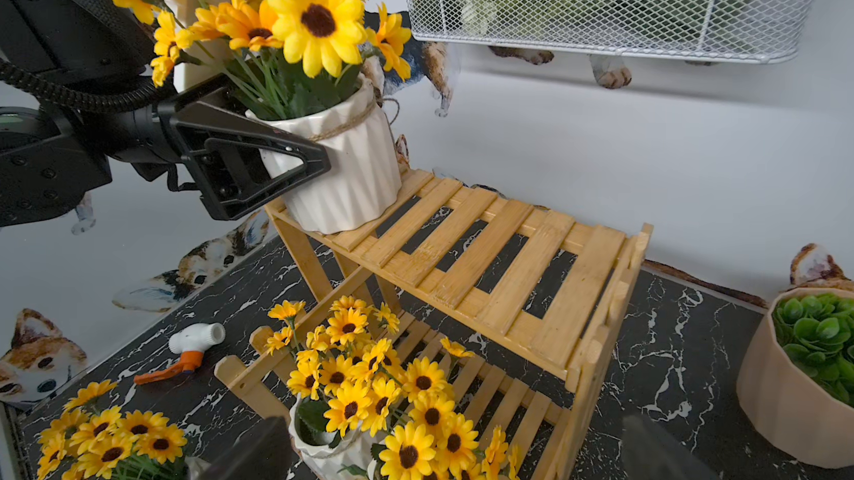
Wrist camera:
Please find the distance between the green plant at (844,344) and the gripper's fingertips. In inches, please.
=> roughly 16.4 in
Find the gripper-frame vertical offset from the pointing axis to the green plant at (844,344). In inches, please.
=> down: 5.2 in
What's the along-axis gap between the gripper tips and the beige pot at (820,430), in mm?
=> roughly 140 mm
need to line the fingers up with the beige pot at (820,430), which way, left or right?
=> right
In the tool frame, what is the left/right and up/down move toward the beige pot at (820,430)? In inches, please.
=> right: 12.6 in / down: 7.5 in
